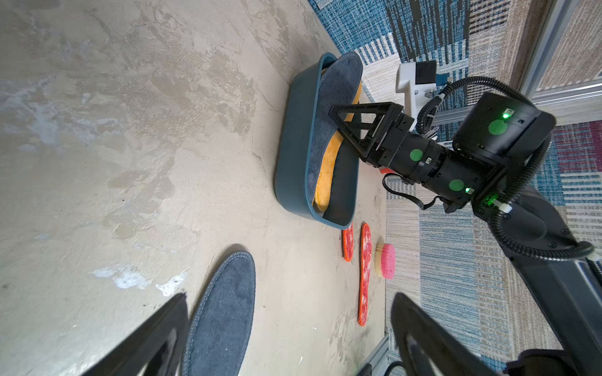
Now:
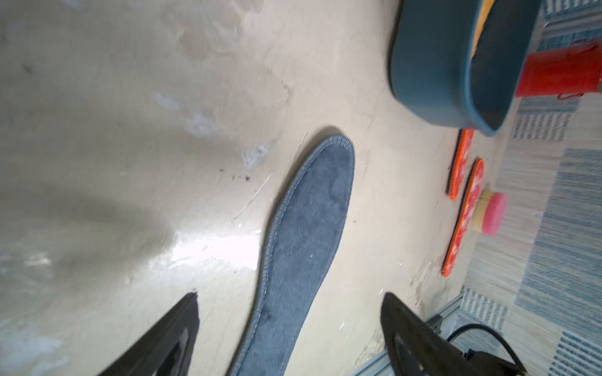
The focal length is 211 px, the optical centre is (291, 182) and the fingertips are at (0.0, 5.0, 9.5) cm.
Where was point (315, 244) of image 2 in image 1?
[228, 338]
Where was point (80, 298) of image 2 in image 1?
out of view
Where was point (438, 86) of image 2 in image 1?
[299, 208]
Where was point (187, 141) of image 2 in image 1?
[117, 294]
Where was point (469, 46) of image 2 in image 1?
[306, 191]
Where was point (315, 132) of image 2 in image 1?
[220, 252]
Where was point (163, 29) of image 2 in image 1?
[103, 229]
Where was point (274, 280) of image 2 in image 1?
out of view
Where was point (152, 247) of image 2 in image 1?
out of view
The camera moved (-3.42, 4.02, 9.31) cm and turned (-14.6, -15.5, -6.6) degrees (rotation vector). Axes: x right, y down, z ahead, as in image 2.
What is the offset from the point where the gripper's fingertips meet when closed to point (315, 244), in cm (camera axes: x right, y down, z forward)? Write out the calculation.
Match in image 1: (228, 338)
Lens distortion: small
With the camera's turn undone = (228, 338) rotated by (14.6, 15.5, 6.6) degrees = (280, 258)
Shift in x = 280 − 315 = -35 px
Pixels from centre = 280 − 291 = -11 px
Depth = (focal length × move right − pixels from centre × move ahead) / shift = (211 × (-3.42) − (-11) × 9.31) / (-35) = (-721.62 − (-102.41)) / (-35) = -619.21 / (-35) = 17.7 cm
Right of the camera ≈ 2.0 cm
Down from the camera ≈ 4.9 cm
Offset = (right, down, depth) − fingertips = (2.0, 4.9, 17.7) − (0.0, 5.0, 9.5) = (2.0, -0.1, 8.2) cm
Between the fingers? no
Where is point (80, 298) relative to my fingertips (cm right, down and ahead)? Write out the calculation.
Match in image 1: out of view, so can't triangulate
Estimated depth ≈ 9.8 cm
Right of the camera ≈ -9.8 cm
Down from the camera ≈ 5.1 cm
Offset = (right, down, depth) − fingertips = (-9.8, 5.1, 9.8) − (0.0, 5.0, 9.5) = (-9.8, 0.1, 0.3) cm
Between the fingers? no
